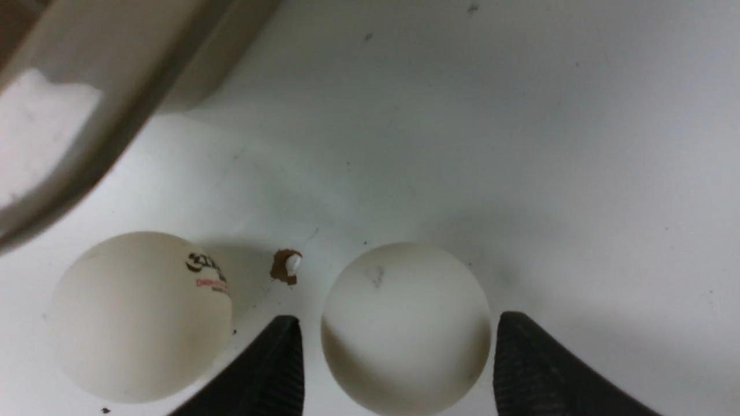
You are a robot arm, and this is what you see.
point (265, 113) observed depth	147 mm.
point (239, 333) observed depth	146 mm.
point (99, 267) z-depth	116 mm.
estimated depth of point (200, 387)	146 mm.
point (99, 267)–point (656, 341) distance	140 mm.
straight-line distance point (239, 333) to point (599, 66)	123 mm.
